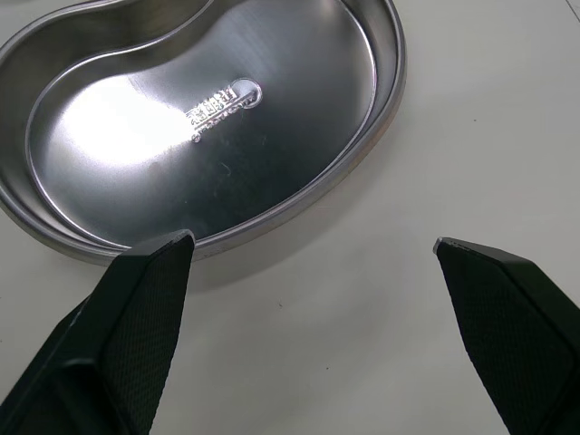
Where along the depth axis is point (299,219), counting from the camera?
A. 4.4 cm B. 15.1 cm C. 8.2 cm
B
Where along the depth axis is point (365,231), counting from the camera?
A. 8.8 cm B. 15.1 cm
B
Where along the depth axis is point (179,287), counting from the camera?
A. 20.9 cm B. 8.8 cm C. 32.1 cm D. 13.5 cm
B
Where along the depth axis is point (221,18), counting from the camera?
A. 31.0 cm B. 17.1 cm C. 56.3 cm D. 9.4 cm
B
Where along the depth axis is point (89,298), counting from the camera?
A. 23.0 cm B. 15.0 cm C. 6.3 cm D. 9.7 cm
C
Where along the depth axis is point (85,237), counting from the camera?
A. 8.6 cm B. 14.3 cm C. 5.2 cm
B
